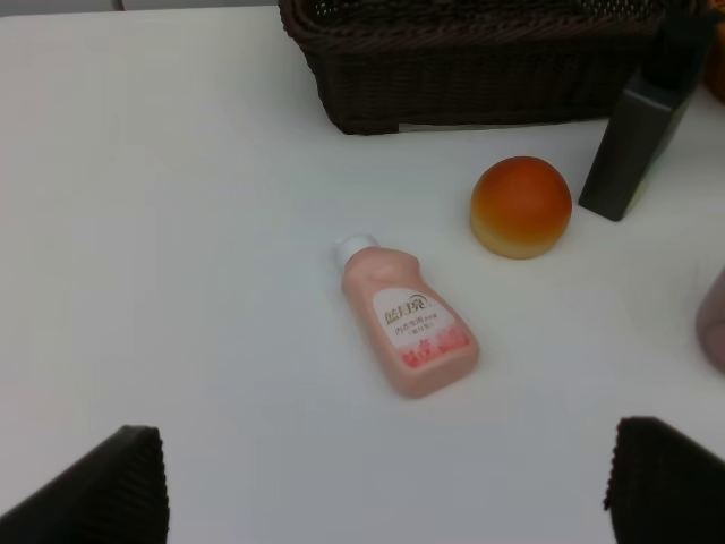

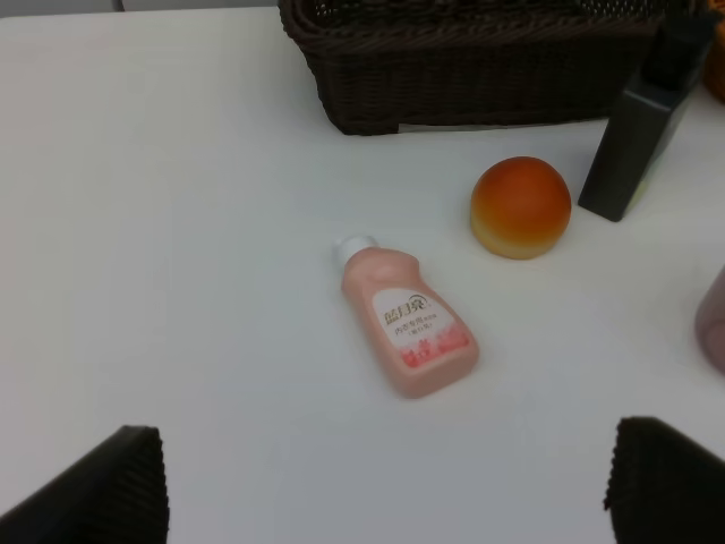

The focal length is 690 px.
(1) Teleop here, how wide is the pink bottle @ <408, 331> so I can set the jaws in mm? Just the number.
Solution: 50
